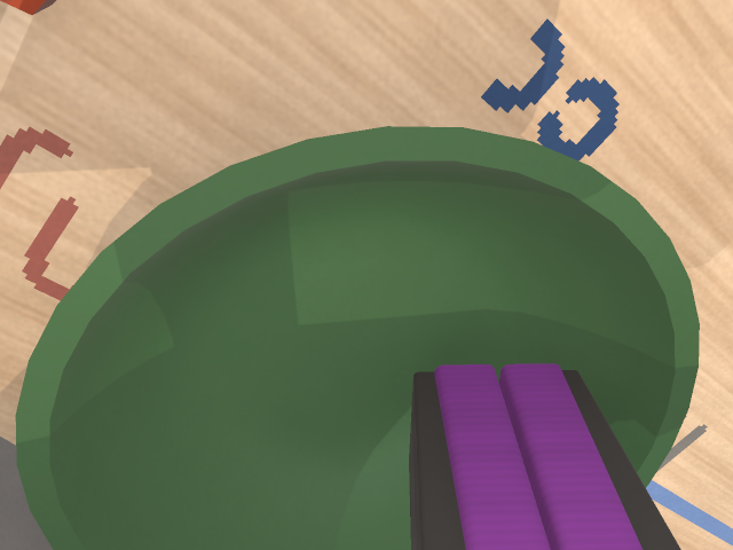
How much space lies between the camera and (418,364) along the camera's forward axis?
90mm

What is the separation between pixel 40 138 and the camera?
6.9 cm

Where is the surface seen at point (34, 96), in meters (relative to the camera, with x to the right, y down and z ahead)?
(-0.036, -0.019, 0.066)

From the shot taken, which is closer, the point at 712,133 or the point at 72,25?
the point at 72,25

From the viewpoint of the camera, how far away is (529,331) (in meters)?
0.087

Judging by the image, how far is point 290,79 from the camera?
0.071 m

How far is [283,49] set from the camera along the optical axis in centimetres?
6.9

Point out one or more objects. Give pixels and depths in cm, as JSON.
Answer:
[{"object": "bowl", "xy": [330, 335], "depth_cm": 8.4}]

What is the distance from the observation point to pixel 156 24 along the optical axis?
6.5 cm

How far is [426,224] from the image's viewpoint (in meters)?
0.077

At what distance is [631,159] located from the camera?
84 millimetres

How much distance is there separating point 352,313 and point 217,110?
0.031 meters

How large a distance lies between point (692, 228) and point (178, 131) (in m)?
0.074

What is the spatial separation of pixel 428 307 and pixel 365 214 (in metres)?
0.018

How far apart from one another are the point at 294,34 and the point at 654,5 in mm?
43

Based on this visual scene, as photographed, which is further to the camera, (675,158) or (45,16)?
(675,158)

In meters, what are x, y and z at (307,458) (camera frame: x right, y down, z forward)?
(-0.009, 0.028, 0.095)
